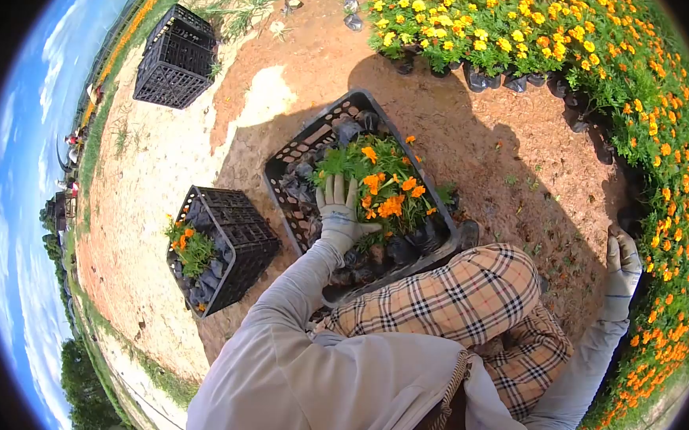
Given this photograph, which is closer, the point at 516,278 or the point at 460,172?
the point at 516,278

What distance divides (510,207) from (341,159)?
538 mm

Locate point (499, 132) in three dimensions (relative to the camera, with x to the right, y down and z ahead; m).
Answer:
(0.499, -0.276, 0.644)

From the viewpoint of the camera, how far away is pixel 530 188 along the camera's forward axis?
23.64 inches

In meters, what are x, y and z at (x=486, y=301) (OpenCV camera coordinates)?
(0.185, 0.113, 0.265)

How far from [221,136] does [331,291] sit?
1.04m

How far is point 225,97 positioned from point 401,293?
136.1cm

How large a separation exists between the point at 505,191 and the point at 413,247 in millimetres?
379

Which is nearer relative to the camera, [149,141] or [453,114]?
[453,114]

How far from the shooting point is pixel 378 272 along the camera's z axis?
2.156 feet

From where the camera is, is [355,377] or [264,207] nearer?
[355,377]

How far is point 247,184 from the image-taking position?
1064 millimetres

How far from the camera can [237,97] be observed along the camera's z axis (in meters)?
1.10

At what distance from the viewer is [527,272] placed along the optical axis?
0.821 ft

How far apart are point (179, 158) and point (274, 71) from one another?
2.982ft

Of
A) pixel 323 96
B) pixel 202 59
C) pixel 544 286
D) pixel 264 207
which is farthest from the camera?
pixel 202 59

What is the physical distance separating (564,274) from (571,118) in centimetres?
55.3

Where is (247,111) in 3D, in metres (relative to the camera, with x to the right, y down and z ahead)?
(-0.488, -0.515, 1.070)

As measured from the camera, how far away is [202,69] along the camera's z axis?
111.4cm

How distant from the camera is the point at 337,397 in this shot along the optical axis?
0.15 metres

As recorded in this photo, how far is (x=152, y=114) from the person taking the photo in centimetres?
160.8

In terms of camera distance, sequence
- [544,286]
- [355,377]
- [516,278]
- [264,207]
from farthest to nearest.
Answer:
[264,207]
[544,286]
[516,278]
[355,377]

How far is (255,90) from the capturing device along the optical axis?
41.68 inches
